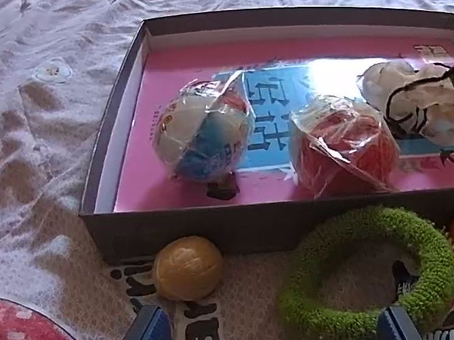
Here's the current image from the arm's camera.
If the green fuzzy roll at pixel column 335, row 240 and the small brown ball at pixel column 188, row 271 were packed in a box in reverse order from how the photo shows them, which side would the small brown ball at pixel column 188, row 271 be on, left or right? -> right
Counting the green fuzzy roll at pixel column 335, row 240 and the small brown ball at pixel column 188, row 271, how many lie further right in the image than the small brown ball at pixel column 188, row 271: none or one? -> one
